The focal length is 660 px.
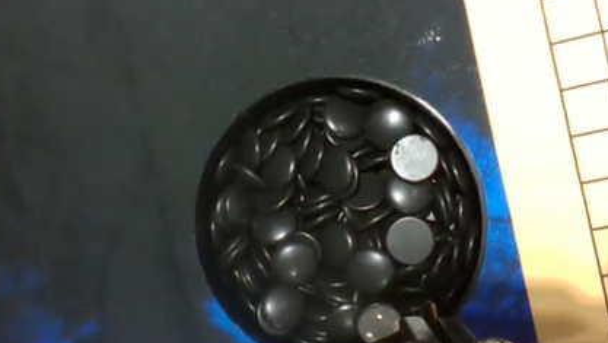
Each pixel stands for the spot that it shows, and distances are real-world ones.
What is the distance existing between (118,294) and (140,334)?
0.082 ft

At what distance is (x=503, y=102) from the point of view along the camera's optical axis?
1.050 feet

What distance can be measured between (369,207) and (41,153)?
0.629 feet

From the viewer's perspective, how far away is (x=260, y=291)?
30.4 centimetres

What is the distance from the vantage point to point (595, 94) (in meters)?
0.312

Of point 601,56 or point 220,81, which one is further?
point 220,81

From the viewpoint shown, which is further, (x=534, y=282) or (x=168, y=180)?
(x=168, y=180)

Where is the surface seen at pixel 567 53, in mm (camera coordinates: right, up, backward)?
(126, 56, -314)

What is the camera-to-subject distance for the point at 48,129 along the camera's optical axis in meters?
0.368

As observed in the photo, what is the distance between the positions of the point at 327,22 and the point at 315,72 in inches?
1.01

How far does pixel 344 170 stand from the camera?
0.294 m

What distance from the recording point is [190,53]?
35.1cm

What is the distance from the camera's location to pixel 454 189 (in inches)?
11.11

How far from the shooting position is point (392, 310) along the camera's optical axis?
0.287 m

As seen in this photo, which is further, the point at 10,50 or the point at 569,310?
the point at 10,50

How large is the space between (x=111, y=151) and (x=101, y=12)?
0.075m

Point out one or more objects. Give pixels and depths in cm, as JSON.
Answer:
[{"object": "dark cloth", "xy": [37, 135], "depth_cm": 36.9}, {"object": "round black bowl", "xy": [341, 212], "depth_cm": 29.8}]

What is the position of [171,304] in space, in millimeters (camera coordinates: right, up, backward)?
(-71, -71, -355)
